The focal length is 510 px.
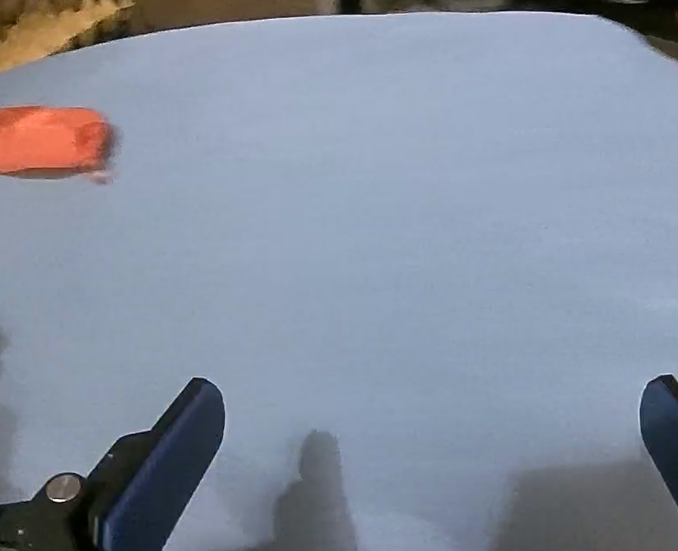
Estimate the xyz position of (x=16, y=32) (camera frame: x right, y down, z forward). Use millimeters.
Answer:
(-548, -371, 637)

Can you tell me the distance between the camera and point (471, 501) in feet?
0.438

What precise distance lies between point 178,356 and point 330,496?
0.248 ft

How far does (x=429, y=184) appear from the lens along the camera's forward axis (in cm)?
22.3

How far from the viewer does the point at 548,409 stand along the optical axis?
14.8cm

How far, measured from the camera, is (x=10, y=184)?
0.878 feet

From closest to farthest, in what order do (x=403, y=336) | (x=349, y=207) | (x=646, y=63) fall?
(x=403, y=336) < (x=349, y=207) < (x=646, y=63)

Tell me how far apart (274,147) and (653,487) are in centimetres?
22.4

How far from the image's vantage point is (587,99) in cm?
25.8

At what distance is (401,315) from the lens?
7.07 inches

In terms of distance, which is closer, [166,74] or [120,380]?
[120,380]

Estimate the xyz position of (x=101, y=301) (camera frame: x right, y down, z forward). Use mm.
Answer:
(-102, 12, 200)

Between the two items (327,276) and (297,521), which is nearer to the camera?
(297,521)

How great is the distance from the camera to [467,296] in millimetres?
181

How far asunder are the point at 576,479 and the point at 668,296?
86mm

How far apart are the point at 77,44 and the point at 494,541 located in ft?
2.468

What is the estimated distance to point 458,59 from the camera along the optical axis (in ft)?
0.971

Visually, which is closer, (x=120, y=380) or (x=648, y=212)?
(x=120, y=380)

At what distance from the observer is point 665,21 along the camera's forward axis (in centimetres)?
54.8

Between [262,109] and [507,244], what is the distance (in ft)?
0.530

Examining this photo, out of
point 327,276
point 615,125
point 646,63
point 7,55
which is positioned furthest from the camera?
point 7,55

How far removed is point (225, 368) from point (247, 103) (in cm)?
17.3

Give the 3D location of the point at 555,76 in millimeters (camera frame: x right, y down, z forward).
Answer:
(131, -123, 276)
